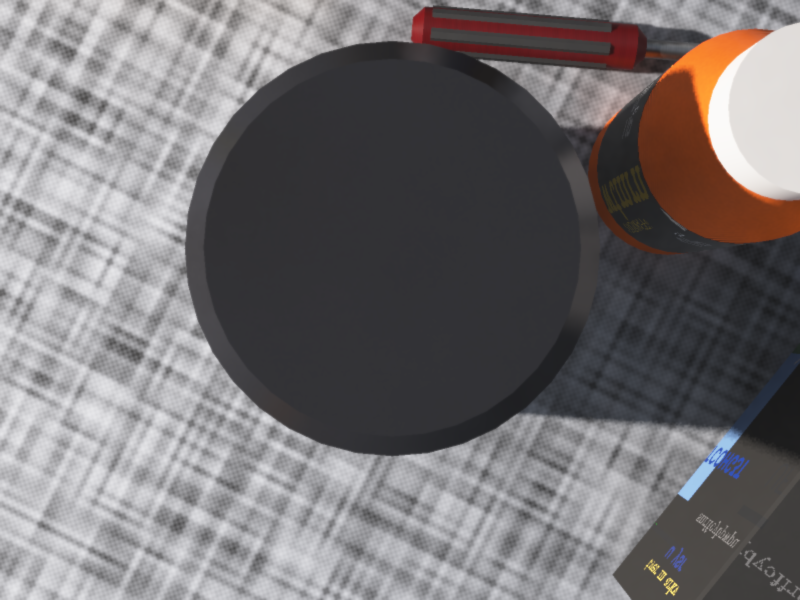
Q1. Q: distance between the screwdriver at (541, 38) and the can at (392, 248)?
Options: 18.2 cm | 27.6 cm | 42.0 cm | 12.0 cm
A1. 12.0 cm

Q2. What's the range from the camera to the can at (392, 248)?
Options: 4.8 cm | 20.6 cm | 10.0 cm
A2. 20.6 cm

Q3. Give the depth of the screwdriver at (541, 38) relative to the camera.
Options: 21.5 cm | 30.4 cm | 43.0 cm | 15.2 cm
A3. 30.4 cm

